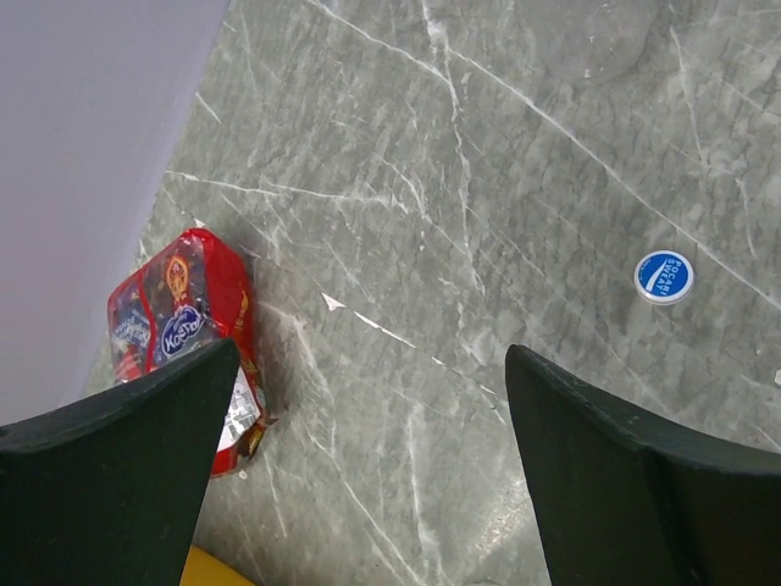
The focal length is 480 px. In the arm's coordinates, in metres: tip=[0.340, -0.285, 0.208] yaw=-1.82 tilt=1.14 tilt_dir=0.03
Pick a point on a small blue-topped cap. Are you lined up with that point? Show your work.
Small blue-topped cap: at (663, 274)
Spot straight below the gripper: (528, 370)
Gap right in the image ≈ 0.082 m
Gap up in the image ≈ 0.053 m
Image right, in the arm's axes = (cos(yaw), sin(yaw)) = (cos(-1.82), sin(-1.82)) = (-0.247, -0.969)
Image up, in the arm's axes = (-sin(yaw), cos(yaw)) = (0.969, -0.247)
Move = gap right · image right + gap up · image up = 0.082 · (-0.247, -0.969) + 0.053 · (0.969, -0.247) = (0.031, -0.093) m
Goal = tip + move = (0.340, -0.285) + (0.031, -0.093) = (0.371, -0.378) m
Distance to move = √(0.031² + (-0.093)²) = 0.098 m
Lined up (within 0.02 m)? 0.098 ≥ 0.02, so no
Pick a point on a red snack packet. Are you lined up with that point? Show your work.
Red snack packet: at (188, 298)
Spot straight below the gripper: (528, 370)
Gap right in the image ≈ -0.256 m
Gap up in the image ≈ 0.057 m
Image right, in the arm's axes = (cos(yaw), sin(yaw)) = (cos(-1.82), sin(-1.82)) = (-0.247, -0.969)
Image up, in the arm's axes = (-sin(yaw), cos(yaw)) = (0.969, -0.247)
Move = gap right · image right + gap up · image up = -0.256 · (-0.247, -0.969) + 0.057 · (0.969, -0.247) = (0.118, 0.234) m
Goal = tip + move = (0.340, -0.285) + (0.118, 0.234) = (0.458, -0.051) m
Distance to move = √(0.118² + 0.234²) = 0.262 m
Lined up (within 0.02 m)? 0.262 ≥ 0.02, so no
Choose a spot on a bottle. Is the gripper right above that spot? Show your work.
Bottle: at (590, 39)
Spot straight below the gripper: (528, 370)
Gap right in the image ≈ 0.052 m
Gap up in the image ≈ 0.217 m
Image right, in the arm's axes = (cos(yaw), sin(yaw)) = (cos(-1.82), sin(-1.82)) = (-0.247, -0.969)
Image up, in the arm's axes = (-sin(yaw), cos(yaw)) = (0.969, -0.247)
Move = gap right · image right + gap up · image up = 0.052 · (-0.247, -0.969) + 0.217 · (0.969, -0.247) = (0.197, -0.104) m
Goal = tip + move = (0.340, -0.285) + (0.197, -0.104) = (0.537, -0.389) m
Distance to move = √(0.197² + (-0.104)²) = 0.223 m
Lined up (within 0.02 m)? 0.223 ≥ 0.02, so no
